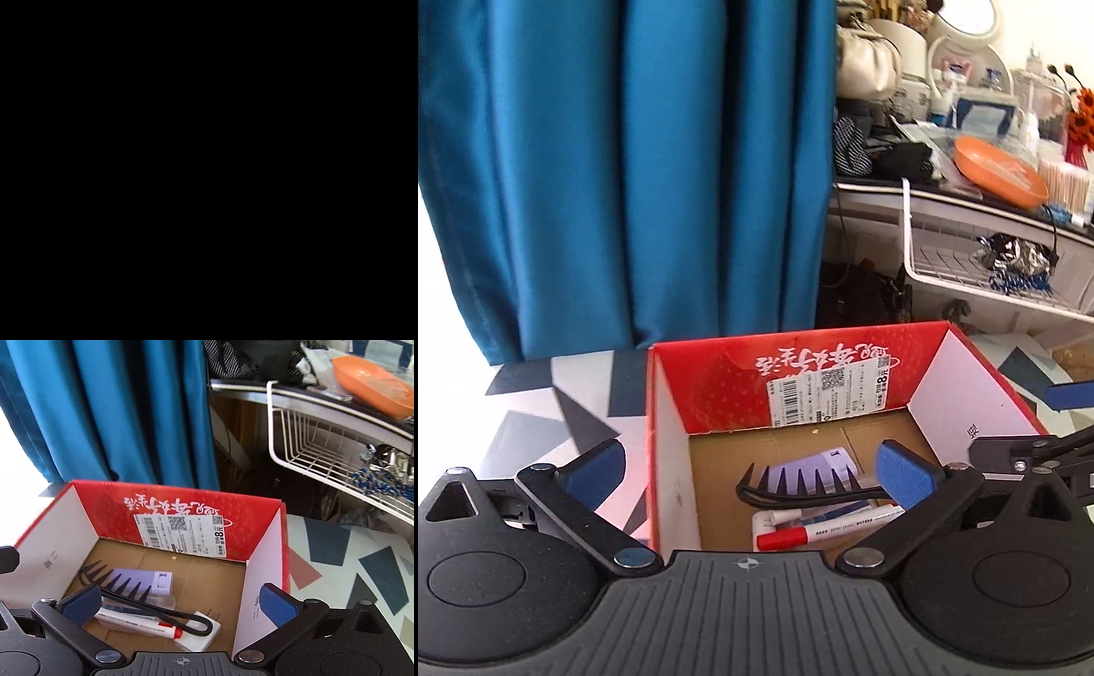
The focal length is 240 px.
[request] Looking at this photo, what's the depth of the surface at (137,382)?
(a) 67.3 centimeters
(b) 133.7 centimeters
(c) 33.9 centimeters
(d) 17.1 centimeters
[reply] c
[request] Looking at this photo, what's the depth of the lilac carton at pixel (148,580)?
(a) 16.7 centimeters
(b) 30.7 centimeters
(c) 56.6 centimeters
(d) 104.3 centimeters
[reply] b
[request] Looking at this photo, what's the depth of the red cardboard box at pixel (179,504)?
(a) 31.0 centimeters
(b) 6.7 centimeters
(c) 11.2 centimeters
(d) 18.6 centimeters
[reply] a
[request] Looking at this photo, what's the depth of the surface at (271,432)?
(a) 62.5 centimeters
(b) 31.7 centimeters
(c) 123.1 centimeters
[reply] b
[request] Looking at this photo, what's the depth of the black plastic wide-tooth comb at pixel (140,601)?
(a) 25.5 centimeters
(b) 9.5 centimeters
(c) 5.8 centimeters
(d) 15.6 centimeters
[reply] a
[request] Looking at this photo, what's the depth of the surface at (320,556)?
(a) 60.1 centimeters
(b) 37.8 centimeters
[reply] b
